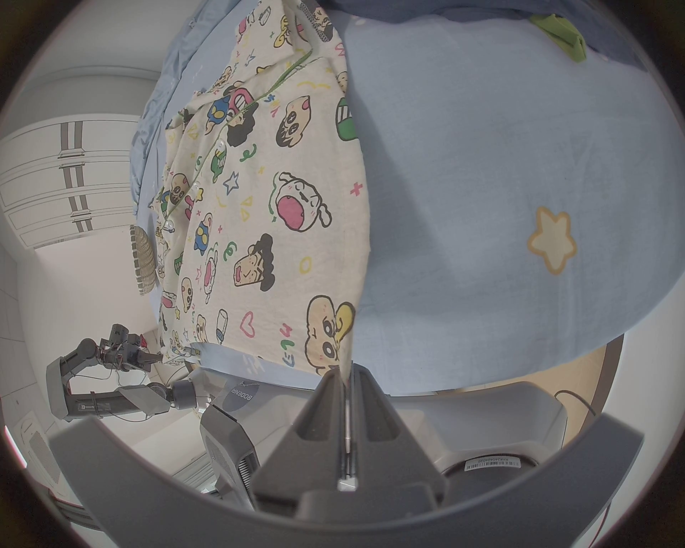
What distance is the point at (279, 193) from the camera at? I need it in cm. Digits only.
12.6
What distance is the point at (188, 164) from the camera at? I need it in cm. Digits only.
19.7
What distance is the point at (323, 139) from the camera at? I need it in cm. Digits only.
10.4
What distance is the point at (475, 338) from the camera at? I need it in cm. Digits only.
10.0
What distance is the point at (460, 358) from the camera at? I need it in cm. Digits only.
10.7
